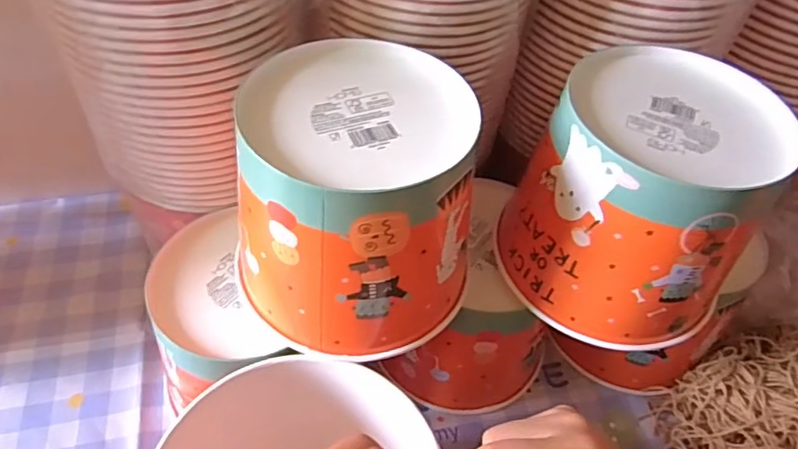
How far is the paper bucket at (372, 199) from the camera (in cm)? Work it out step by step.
Edges: (356, 39), (356, 361)
True span ~ 19.9 cm
Apparent span = 361 - 39 = 322 px
Focal length ~ 560 px
Distance = focal length * true span / apparent span = 560 * 19.9 / 322 = 34.6 cm
